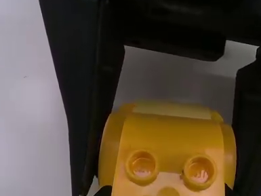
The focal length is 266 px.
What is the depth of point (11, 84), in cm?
14.8
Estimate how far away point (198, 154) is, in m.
0.08
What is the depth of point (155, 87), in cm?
15.3
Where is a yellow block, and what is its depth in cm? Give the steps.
Position in the image: (168, 161)
Edge pixels: (99, 182), (233, 182)
Size in the image = 233 - 99 = 134 px
Actual size ≈ 4.4 cm
Distance = focal length · actual size / size in the image = 266 · 4.4 / 134 = 8.7 cm
